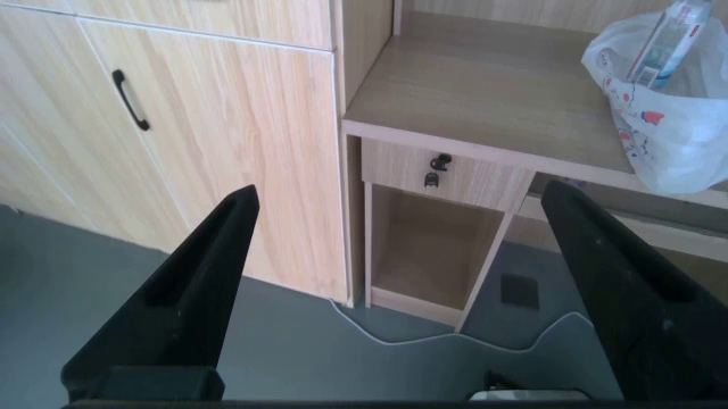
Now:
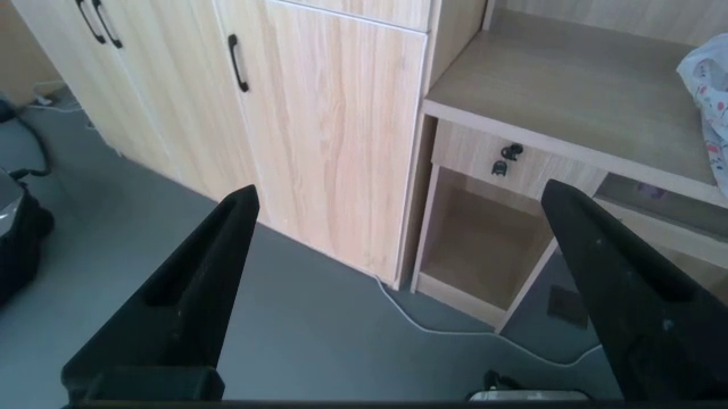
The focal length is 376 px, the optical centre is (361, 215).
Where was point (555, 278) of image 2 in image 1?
[504, 268]
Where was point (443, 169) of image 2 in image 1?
[375, 186]
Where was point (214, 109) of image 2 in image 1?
[115, 151]
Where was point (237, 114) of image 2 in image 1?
[142, 154]
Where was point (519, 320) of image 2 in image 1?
[476, 315]
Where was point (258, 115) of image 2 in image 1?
[167, 153]
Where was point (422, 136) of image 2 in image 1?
[348, 157]
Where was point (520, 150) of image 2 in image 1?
[449, 160]
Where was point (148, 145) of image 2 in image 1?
[47, 197]
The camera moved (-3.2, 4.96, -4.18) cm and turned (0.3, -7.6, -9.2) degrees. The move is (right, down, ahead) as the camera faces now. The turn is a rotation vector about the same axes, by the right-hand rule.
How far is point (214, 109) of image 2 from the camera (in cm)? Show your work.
In image 1: (115, 151)
Lens distortion: small
Without the rotation = (115, 151) rotated by (-0.3, 7.6, 9.2) degrees = (193, 126)
Parallax in x = 193 - 214 = -21 px
Pixels from centre = 193 - 361 = -168 px
Depth = (focal length × move right - pixels from centre × move ahead) / parallax = (376 × (-3.2) - (-168) × (-4.18)) / (-21) = (-1203.2 - 702.24) / (-21) = -1905.44 / (-21) = 90.7 cm
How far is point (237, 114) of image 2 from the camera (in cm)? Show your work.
In image 1: (142, 154)
Lens distortion: small
Without the rotation = (142, 154) rotated by (-0.3, 7.6, 9.2) degrees = (216, 132)
Parallax in x = 216 - 237 = -21 px
Pixels from centre = 216 - 361 = -145 px
Depth = (focal length × move right - pixels from centre × move ahead) / parallax = (376 × (-3.2) - (-145) × (-4.18)) / (-21) = (-1203.2 - 606.1) / (-21) = -1809.3 / (-21) = 86.2 cm
